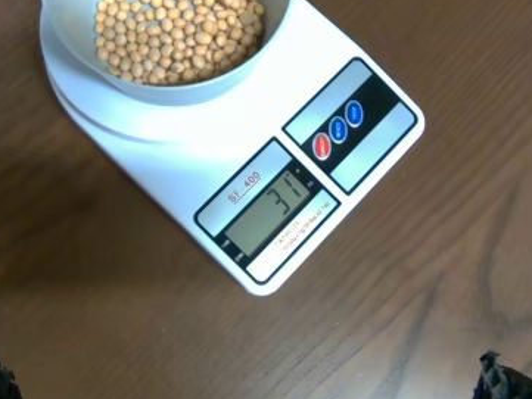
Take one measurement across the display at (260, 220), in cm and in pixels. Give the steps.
Physical size ~ 5.1 cm
Opposite edges: (236, 245), (300, 181)
Apparent size = sqrt((300 - 236)**2 + (245 - 181)**2) = 91 px
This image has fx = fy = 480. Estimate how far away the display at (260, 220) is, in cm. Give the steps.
Distance = focal length * physical size / apparent size = 480 * 5.1 / 91 = 26.9 cm
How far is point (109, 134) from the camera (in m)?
0.268
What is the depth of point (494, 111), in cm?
31.0
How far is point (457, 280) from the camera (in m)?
0.287
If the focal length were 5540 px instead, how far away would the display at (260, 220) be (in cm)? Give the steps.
Distance = focal length * physical size / apparent size = 5540 * 5.1 / 91 = 310.5 cm
